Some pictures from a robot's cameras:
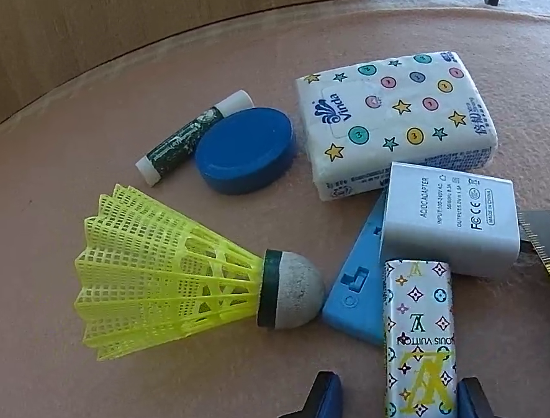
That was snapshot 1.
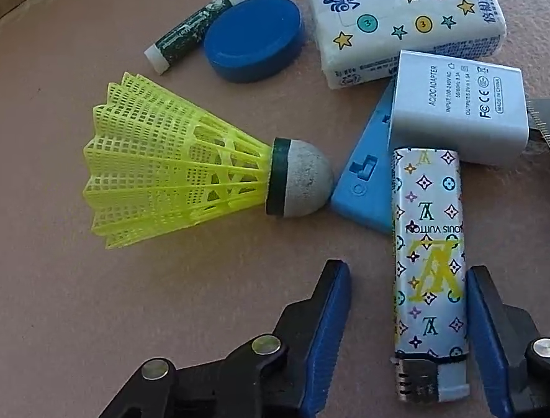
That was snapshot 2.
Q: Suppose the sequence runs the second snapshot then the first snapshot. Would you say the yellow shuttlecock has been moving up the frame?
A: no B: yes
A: A
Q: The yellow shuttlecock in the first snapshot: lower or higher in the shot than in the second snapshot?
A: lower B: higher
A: A
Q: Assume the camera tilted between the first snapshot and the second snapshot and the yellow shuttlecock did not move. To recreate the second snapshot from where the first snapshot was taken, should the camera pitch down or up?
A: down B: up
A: A
